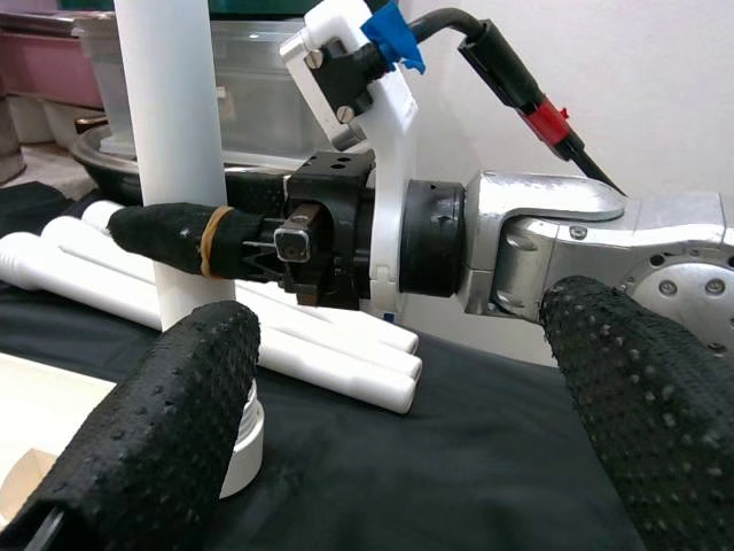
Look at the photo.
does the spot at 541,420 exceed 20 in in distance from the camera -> No
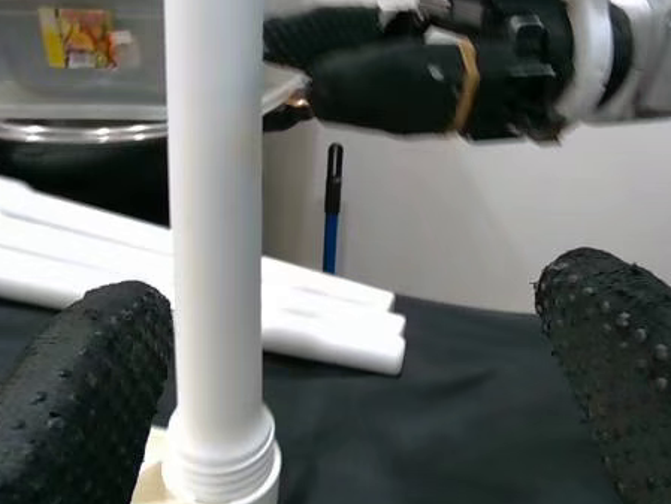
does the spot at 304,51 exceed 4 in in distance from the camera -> Yes
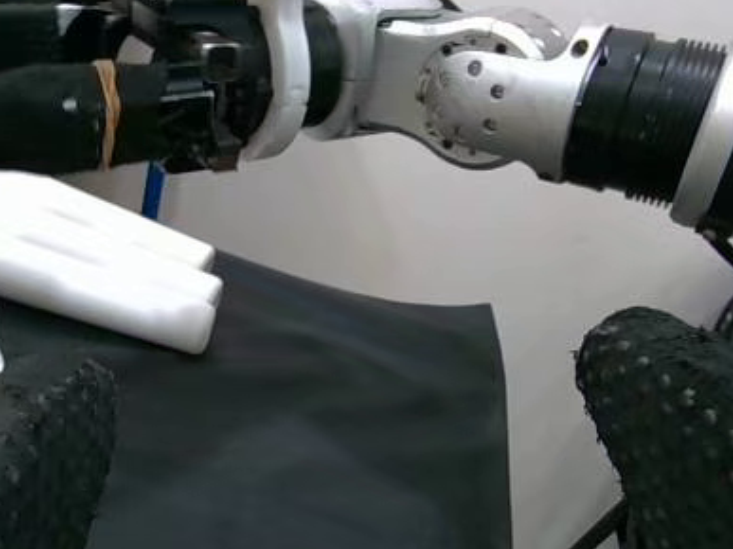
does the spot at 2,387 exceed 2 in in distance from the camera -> Yes
